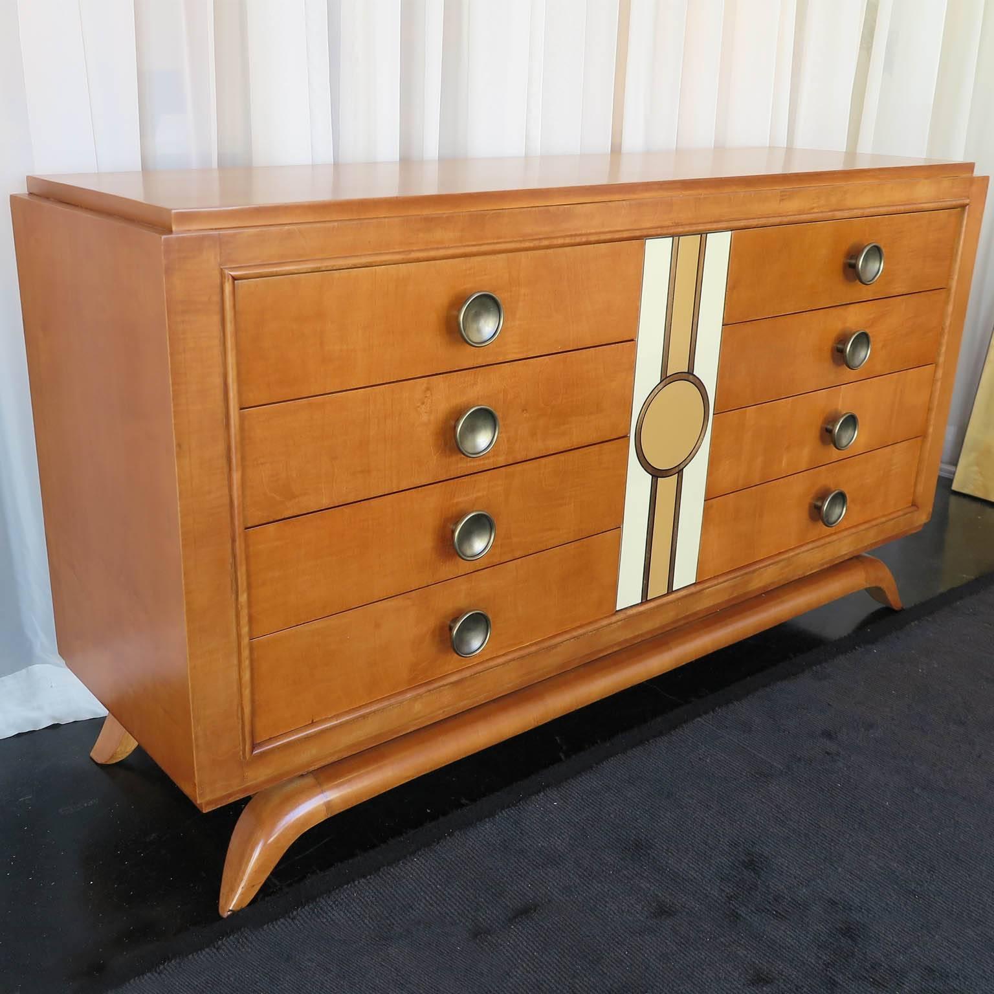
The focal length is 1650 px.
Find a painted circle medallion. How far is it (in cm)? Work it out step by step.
Location: (672, 424)
Edges: (653, 475), (690, 373)
Size in pixels = sqrt((690 - 653)**2 + (475 - 373)**2) = 109 px
Real size ~ 17.6 cm
Distance = focal length * real size / size in pixels = 1650 * 17.6 / 109 = 266.4 cm
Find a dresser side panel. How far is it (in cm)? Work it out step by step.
Location: (110, 464)
Edges: (76, 211), (190, 792)
Size in pixels = sqrt((190 - 76)**2 + (792 - 211)**2) = 592 px
Real size ~ 82.9 cm
Distance = focal length * real size / size in pixels = 1650 * 82.9 / 592 = 231.1 cm
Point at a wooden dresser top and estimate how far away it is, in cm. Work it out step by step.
Location: (459, 183)
Edges: (28, 190), (967, 162)
Size in pixels = sqrt((967 - 28)**2 + (190 - 162)**2) = 939 px
Real size ~ 137.5 cm
Distance = focal length * real size / size in pixels = 1650 * 137.5 / 939 = 241.6 cm
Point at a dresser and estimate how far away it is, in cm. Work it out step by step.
Location: (464, 441)
Edges: (54, 545), (965, 308)
Size in pixels = sqrt((965 - 54)**2 + (545 - 308)**2) = 941 px
Real size ~ 138.8 cm
Distance = focal length * real size / size in pixels = 1650 * 138.8 / 941 = 243.4 cm
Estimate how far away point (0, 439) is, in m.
2.688
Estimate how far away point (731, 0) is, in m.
3.421
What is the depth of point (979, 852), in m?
2.602
